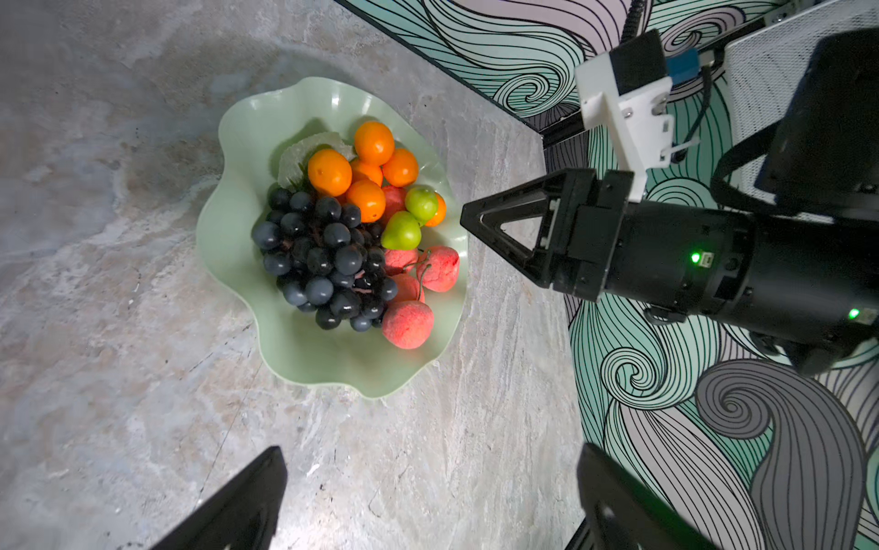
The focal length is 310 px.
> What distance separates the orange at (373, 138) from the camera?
About 24.7 cm.
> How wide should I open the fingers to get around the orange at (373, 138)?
About 3.2 cm.
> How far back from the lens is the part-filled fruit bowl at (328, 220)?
About 22.6 cm.
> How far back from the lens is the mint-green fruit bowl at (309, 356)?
About 21.2 cm.
